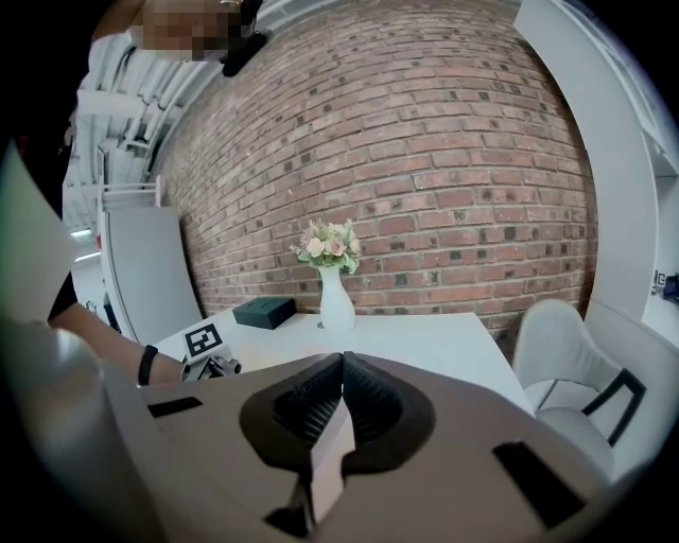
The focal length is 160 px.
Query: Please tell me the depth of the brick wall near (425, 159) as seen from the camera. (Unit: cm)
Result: 39.7 centimeters
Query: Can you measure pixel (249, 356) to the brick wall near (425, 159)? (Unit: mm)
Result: 799 millimeters
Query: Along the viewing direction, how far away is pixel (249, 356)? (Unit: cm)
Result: 41.1 centimeters
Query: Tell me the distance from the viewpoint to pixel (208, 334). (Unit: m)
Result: 0.199 meters
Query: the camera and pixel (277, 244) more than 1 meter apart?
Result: Nope
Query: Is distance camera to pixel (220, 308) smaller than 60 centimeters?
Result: Nope
